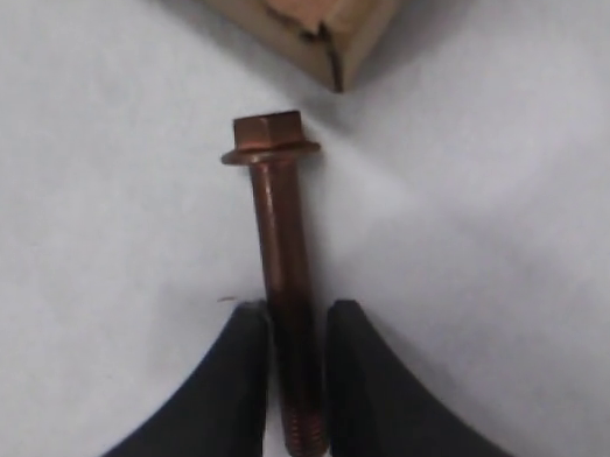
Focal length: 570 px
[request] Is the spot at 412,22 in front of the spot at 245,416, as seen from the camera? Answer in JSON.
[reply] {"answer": false}
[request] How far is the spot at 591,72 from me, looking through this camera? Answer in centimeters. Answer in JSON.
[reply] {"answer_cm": 11.6}
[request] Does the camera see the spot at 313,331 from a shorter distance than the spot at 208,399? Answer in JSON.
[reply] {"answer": false}
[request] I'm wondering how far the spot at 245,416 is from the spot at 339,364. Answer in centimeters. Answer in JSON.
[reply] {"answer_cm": 2.4}
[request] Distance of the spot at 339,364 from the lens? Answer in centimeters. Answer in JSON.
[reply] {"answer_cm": 10.5}
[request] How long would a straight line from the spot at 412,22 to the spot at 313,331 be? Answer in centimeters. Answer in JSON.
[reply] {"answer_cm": 6.7}
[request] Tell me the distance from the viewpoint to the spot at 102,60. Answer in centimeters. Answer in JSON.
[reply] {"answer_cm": 12.2}
